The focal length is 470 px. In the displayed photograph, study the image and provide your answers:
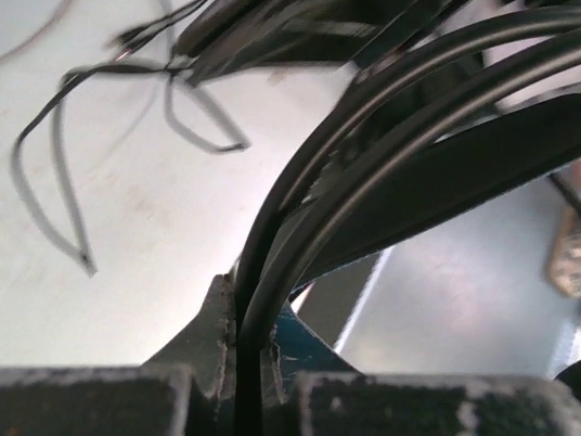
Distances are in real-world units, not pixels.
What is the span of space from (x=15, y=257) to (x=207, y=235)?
16.9cm

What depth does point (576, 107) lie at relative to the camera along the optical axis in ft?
0.362

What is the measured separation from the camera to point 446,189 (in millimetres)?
103

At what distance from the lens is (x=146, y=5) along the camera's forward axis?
1.478 ft

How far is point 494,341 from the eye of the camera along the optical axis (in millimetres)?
646

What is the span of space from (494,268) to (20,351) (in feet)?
1.933

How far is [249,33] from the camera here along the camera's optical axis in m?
0.155

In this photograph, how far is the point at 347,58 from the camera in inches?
7.72

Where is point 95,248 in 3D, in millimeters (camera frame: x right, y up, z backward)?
(-172, -27, -398)

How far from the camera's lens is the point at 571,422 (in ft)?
0.110

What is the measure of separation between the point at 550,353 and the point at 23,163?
0.731 m

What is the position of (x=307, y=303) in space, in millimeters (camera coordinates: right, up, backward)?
(17, -91, -497)

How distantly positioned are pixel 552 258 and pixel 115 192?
65.2 cm

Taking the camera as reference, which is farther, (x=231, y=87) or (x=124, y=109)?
(x=231, y=87)

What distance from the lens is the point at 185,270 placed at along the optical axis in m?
0.437

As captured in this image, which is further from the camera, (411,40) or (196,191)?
(196,191)

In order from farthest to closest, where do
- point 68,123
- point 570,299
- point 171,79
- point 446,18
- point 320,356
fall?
point 570,299
point 171,79
point 68,123
point 446,18
point 320,356

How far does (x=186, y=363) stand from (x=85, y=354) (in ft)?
1.165

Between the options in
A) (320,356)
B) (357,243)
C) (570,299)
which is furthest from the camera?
(570,299)

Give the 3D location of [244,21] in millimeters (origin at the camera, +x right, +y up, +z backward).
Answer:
(-16, 65, -154)

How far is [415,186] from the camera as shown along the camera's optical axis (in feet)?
0.349

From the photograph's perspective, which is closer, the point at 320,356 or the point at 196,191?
the point at 320,356

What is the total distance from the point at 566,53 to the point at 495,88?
0.013 m
